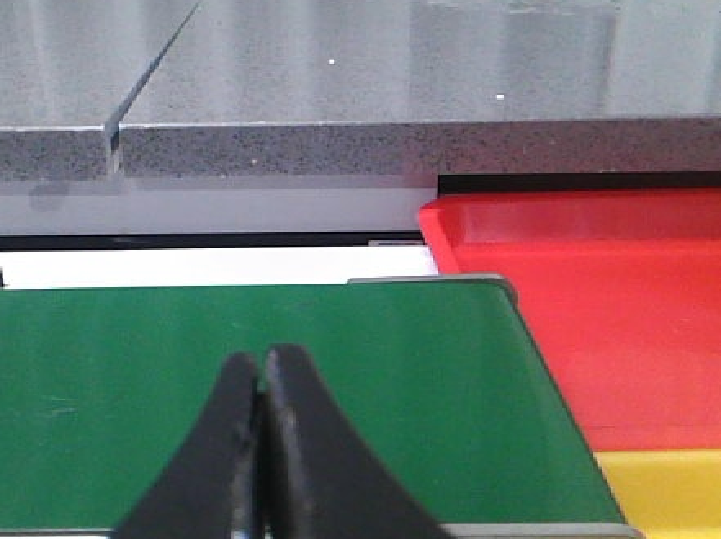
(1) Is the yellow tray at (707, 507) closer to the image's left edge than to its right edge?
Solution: No.
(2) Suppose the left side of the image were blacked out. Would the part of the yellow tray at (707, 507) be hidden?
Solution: No.
